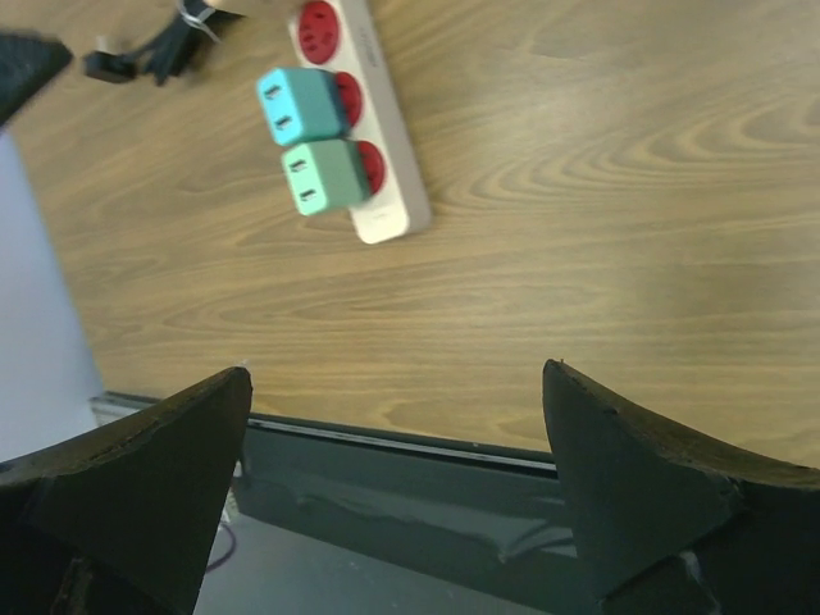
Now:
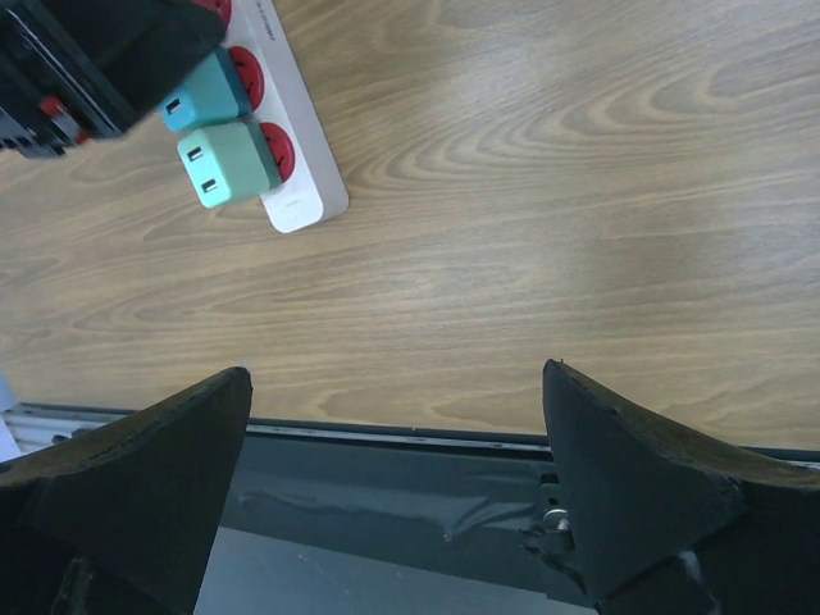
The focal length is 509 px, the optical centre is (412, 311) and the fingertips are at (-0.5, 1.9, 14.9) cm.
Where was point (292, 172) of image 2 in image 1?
[381, 187]
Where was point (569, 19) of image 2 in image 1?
[662, 50]
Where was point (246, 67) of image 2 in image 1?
[348, 90]
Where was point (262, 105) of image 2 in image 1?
[359, 124]
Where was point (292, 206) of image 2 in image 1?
[379, 220]
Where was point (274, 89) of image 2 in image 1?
[372, 110]
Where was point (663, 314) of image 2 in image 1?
[745, 344]
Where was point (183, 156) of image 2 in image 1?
[286, 168]
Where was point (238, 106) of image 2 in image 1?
[339, 125]
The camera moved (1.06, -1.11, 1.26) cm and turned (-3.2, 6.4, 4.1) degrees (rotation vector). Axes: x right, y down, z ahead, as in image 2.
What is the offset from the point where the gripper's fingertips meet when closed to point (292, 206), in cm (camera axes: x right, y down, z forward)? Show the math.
Same point in image 1: (379, 220)
Lens distortion: small
Without the rotation = (379, 220) rotated by (3.2, -6.4, -4.1) degrees = (313, 194)
Shift in x = 313 - 292 = 21 px
Pixels from centre = 313 - 412 = -99 px
Depth = (focal length · move right - pixels from centre · move ahead) / shift = (509 · 1.06 - (-99) · 1.26) / 21 = (539.54 - (-124.74)) / 21 = 664.28 / 21 = 31.6 cm
Right of the camera = (x - centre x) · depth / focal length = (292 - 412) · 31.6 / 509 = -7.4 cm
Down from the camera = (y - centre y) · depth / focal length = (206 - 311) · 31.6 / 509 = -6.5 cm
From the fingertips = (right, down, depth) - fingertips = (-7.4, -6.5, 31.6) - (-0.5, 1.9, 14.9) = (-6.9, -8.4, 16.7) cm
Would the fingertips close on that exact spot? no
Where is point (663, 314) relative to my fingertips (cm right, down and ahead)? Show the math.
Same point in image 1: (745, 344)
Lens distortion: small
Without the rotation = (745, 344) rotated by (3.2, -6.4, -4.1) degrees = (669, 294)
Shift in y = 294 - 314 = -20 px
Pixels from centre = 294 - 311 = -17 px
Depth = (focal length · move down - pixels from centre · move ahead) / shift = (509 · (-1.11) - (-17) · 1.26) / (-20) = (-564.99 - (-21.42)) / (-20) = -543.57 / (-20) = 27.2 cm
Right of the camera = (x - centre x) · depth / focal length = (663 - 412) · 27.2 / 509 = 13.4 cm
Down from the camera = (y - centre y) · depth / focal length = (314 - 311) · 27.2 / 509 = 0.2 cm
From the fingertips = (right, down, depth) - fingertips = (13.4, 0.2, 27.2) - (-0.5, 1.9, 14.9) = (13.9, -1.7, 12.3) cm
Would the fingertips close on that exact spot? no
